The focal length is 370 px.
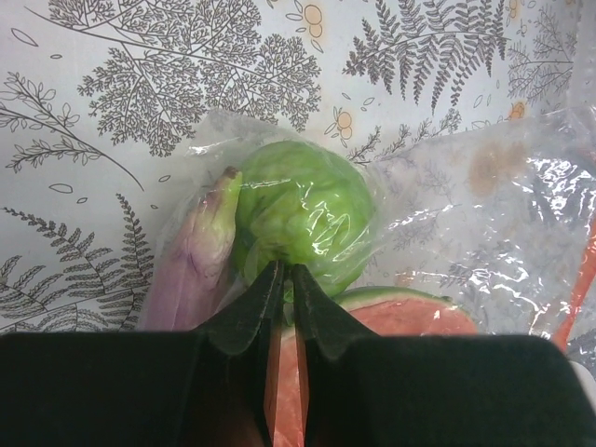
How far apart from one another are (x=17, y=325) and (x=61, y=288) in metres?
0.024

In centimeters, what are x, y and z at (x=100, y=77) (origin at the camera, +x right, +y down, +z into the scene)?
(-8.2, -6.4, 15.5)

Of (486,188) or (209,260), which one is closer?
(209,260)

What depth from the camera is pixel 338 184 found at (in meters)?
0.149

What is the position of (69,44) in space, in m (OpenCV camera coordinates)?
(-0.090, -0.075, 0.147)

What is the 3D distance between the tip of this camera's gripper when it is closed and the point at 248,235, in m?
0.022

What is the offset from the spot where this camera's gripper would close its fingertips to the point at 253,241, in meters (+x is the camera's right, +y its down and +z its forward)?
(-0.014, -0.012, 0.003)

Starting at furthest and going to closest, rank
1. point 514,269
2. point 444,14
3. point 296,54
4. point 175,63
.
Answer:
point 514,269 > point 444,14 > point 296,54 > point 175,63

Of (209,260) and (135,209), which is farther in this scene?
(135,209)

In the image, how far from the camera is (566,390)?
31mm

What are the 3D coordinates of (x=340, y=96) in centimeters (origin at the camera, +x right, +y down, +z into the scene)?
(3.0, -7.8, 21.7)

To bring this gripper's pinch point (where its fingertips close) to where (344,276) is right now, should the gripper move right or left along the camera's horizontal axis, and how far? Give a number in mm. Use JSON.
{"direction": "right", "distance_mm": 24}

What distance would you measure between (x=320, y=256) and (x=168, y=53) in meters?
0.115

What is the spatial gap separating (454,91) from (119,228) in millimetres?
241

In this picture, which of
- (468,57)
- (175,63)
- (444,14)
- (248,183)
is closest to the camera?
(248,183)

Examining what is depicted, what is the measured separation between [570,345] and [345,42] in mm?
510

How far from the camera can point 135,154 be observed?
0.169m

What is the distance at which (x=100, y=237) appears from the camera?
0.170 meters

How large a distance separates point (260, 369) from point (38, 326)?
140mm

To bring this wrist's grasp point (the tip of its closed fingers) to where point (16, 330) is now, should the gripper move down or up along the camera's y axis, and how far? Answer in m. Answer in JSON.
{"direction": "down", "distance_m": 0.028}

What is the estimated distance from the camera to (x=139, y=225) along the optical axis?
17.7cm

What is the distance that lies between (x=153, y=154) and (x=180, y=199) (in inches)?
1.00

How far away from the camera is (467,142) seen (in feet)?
0.919

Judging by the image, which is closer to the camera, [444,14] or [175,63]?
[175,63]

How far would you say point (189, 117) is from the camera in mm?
177

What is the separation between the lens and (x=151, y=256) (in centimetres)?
18.4

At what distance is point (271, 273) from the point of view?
0.425 ft
